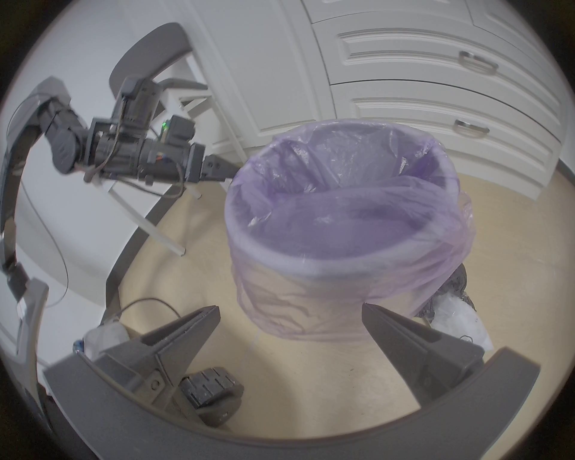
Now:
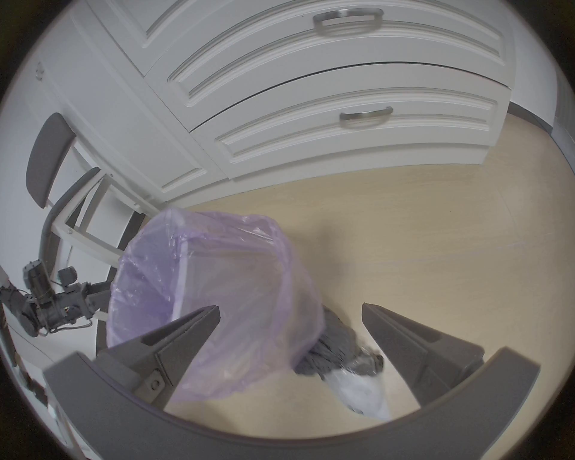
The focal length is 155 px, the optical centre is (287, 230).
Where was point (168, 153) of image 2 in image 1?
[294, 97]
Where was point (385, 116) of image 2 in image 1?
[483, 133]
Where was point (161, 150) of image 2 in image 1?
[288, 92]
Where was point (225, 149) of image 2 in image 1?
[355, 112]
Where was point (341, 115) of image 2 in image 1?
[456, 121]
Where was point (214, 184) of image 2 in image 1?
hidden
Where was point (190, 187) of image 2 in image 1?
hidden
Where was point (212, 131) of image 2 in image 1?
[352, 92]
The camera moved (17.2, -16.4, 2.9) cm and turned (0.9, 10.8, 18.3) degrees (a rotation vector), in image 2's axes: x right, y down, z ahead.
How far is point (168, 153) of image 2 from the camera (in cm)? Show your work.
Match in image 1: (294, 97)
Lens distortion: too large to triangulate
Depth by eye ≈ 36.7 cm
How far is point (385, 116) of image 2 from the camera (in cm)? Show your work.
Match in image 1: (483, 133)
Lens distortion: too large to triangulate
Depth by eye ≈ 23.8 cm
